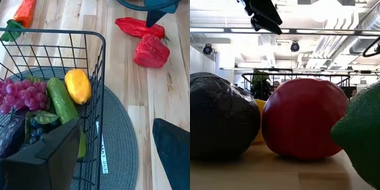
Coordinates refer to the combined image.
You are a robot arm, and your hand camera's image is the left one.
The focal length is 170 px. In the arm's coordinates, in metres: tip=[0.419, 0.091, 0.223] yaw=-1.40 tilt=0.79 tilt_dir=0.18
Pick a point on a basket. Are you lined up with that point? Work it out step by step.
Basket: pixel (101, 90)
Where the gripper would land, going straight down: (111, 159)
Gap right in the image ≈ -0.017 m
Gap up in the image ≈ 0.078 m
Image right, in the arm's axes = (cos(yaw), sin(yaw)) = (cos(-1.40), sin(-1.40)) = (0.170, -0.985)
Image up, in the arm's axes = (-sin(yaw), cos(yaw)) = (0.985, 0.170)
Move = gap right * image right + gap up * image up = -0.017 * (0.170, -0.985) + 0.078 * (0.985, 0.170) = (0.074, 0.030) m
Goal = tip + move = (0.419, 0.091) + (0.074, 0.030) = (0.493, 0.121) m
Distance to move = sqrt(0.074^2 + 0.030^2) = 0.080 m
Lined up (within 0.02 m)? 0.080 >= 0.02, so no
